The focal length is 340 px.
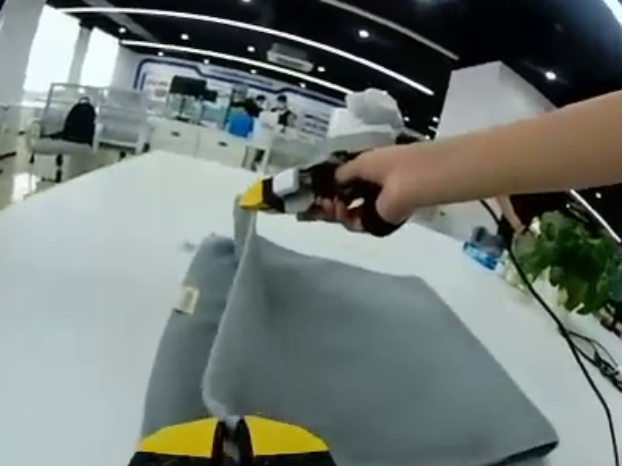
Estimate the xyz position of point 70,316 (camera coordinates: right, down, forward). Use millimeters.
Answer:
(-169, 57, 188)

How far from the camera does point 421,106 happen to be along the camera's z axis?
19.394 feet

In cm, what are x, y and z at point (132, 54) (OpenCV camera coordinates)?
(-304.1, -339.2, 489.5)

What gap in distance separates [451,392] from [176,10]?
6.06m

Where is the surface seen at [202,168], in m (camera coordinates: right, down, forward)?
(-0.296, -0.183, 0.892)

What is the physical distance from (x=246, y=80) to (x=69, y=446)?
19.809ft

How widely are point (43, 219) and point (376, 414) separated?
1.326 feet

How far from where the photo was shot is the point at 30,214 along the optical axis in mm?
305

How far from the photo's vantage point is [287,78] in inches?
215.18

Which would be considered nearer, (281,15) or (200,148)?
(200,148)

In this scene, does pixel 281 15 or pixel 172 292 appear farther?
pixel 281 15

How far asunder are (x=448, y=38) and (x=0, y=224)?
4553 millimetres

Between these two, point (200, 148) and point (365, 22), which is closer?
point (200, 148)

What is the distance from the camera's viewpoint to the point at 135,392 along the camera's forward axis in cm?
15.7

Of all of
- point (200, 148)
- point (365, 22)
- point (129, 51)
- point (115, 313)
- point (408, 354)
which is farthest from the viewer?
point (129, 51)

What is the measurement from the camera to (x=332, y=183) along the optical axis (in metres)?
0.32

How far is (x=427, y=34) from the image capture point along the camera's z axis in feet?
11.62

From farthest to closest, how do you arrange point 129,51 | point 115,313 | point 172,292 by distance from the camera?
point 129,51 > point 172,292 > point 115,313

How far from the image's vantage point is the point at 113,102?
2.36 meters

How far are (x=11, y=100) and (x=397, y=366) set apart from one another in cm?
465.2

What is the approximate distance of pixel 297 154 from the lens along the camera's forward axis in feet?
9.49

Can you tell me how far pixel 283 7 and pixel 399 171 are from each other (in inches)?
195.29

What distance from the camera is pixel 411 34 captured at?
11.894 ft
